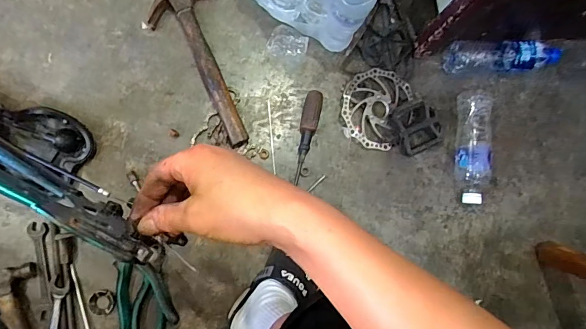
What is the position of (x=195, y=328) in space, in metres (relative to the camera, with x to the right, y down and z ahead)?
(-0.169, 0.283, 0.679)

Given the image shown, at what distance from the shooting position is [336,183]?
73.5cm

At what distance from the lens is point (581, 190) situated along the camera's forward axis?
779mm

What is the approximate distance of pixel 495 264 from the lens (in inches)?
29.63

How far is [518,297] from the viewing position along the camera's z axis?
2.480 feet

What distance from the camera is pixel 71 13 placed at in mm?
714

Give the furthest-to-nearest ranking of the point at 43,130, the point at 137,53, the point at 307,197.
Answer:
the point at 137,53 → the point at 43,130 → the point at 307,197

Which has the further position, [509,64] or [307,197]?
[509,64]

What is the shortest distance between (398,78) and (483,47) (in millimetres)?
188

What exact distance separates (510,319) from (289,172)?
1.672 ft

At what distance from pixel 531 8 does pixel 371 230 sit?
458 millimetres

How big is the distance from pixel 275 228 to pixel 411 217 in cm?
53.6

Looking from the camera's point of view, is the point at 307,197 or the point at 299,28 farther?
the point at 299,28

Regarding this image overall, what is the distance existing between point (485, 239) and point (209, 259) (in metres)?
0.52

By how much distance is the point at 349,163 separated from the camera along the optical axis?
74.0 cm

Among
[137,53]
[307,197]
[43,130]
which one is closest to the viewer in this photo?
[307,197]

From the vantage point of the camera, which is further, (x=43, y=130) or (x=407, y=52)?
(x=407, y=52)

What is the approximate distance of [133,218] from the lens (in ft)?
1.06

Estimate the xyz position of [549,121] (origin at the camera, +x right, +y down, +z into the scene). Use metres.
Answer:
(0.516, -0.086, 0.790)

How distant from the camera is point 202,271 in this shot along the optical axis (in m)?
0.69

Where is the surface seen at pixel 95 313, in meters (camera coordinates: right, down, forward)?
(-0.333, 0.251, 0.660)

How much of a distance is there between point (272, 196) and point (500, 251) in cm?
64.6

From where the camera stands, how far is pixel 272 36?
0.74 m
